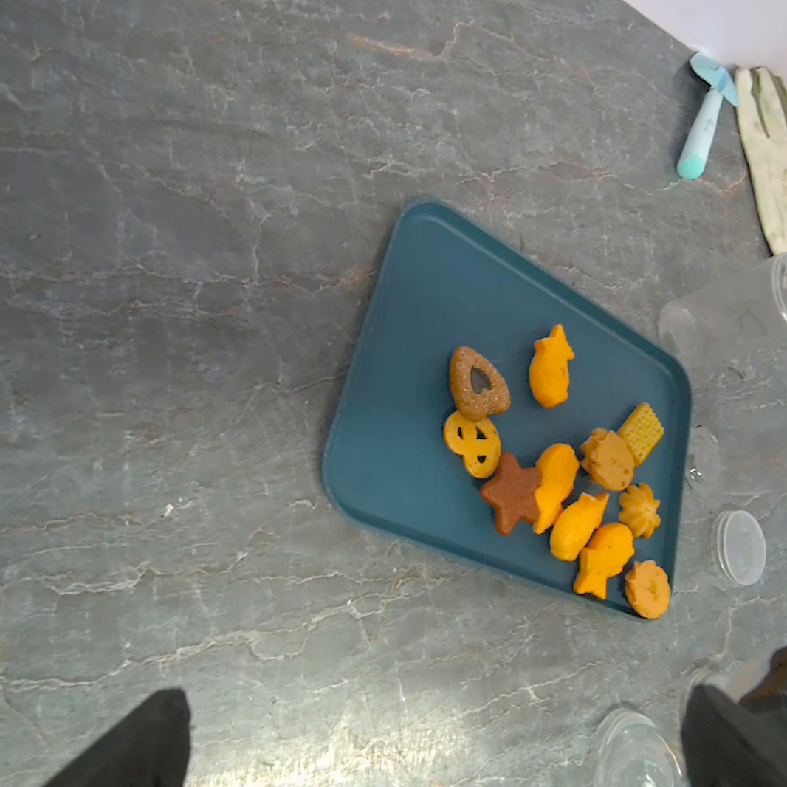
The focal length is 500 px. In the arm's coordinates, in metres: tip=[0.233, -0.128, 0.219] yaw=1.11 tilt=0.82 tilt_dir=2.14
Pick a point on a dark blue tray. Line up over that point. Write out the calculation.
Dark blue tray: pixel (416, 322)
Spot straight below the gripper: (243, 610)
Gap right in the picture ≈ 0.098 m
Gap up in the picture ≈ 0.169 m
Picture right, in the arm's axes = (cos(yaw), sin(yaw)) = (cos(1.11), sin(1.11)) = (0.445, 0.896)
Picture up, in the arm's axes = (-sin(yaw), cos(yaw)) = (-0.896, 0.445)
Move = gap right * picture right + gap up * picture up = 0.098 * (0.445, 0.896) + 0.169 * (-0.896, 0.445) = (-0.108, 0.163) m
Goal = tip + move = (0.233, -0.128) + (-0.108, 0.163) = (0.125, 0.035) m
Distance to move = sqrt((-0.108)^2 + 0.163^2) = 0.196 m
Lined up before moving (within 0.02 m)? 0.196 >= 0.02, so no
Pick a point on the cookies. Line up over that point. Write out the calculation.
Cookies: pixel (552, 474)
Spot straight below the gripper: (243, 610)
Gap right in the picture ≈ 0.199 m
Gap up in the picture ≈ 0.078 m
Picture right, in the arm's axes = (cos(yaw), sin(yaw)) = (cos(1.11), sin(1.11)) = (0.445, 0.896)
Picture up, in the arm's axes = (-sin(yaw), cos(yaw)) = (-0.896, 0.445)
Move = gap right * picture right + gap up * picture up = 0.199 * (0.445, 0.896) + 0.078 * (-0.896, 0.445) = (0.019, 0.213) m
Goal = tip + move = (0.233, -0.128) + (0.019, 0.213) = (0.252, 0.085) m
Distance to move = sqrt(0.019^2 + 0.213^2) = 0.214 m
Lined up before moving (within 0.02 m)? 0.214 >= 0.02, so no
